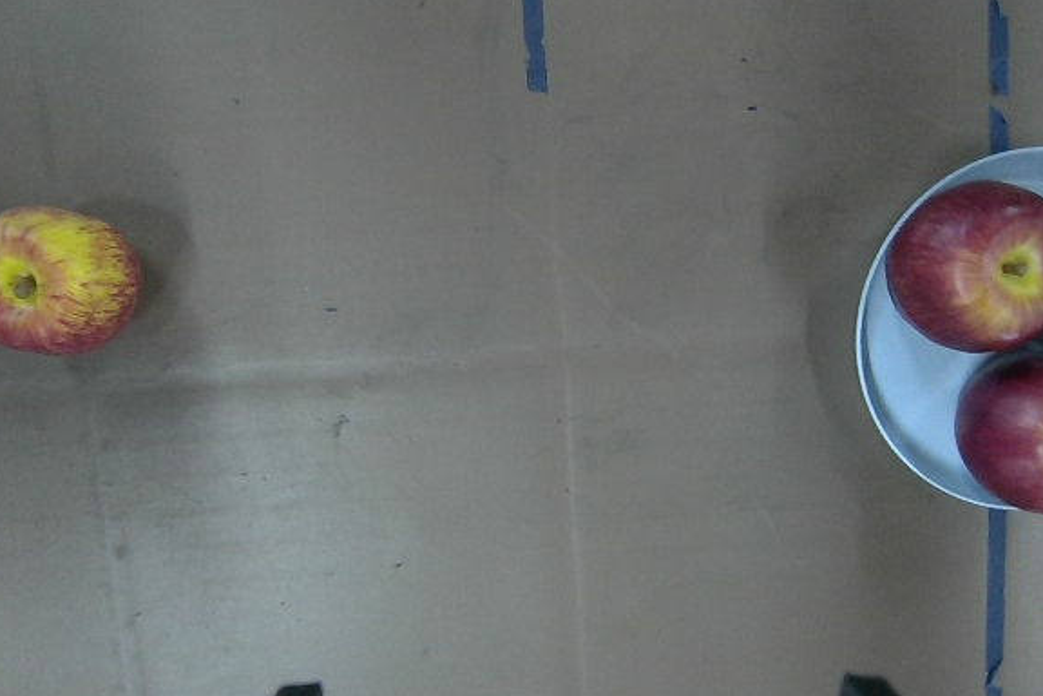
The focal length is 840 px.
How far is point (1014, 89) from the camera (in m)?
0.429
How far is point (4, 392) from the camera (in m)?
0.439
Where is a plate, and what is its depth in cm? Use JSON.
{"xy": [915, 377], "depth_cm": 44.2}
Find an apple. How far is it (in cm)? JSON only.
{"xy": [49, 280], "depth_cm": 37.2}
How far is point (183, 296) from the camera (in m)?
0.434
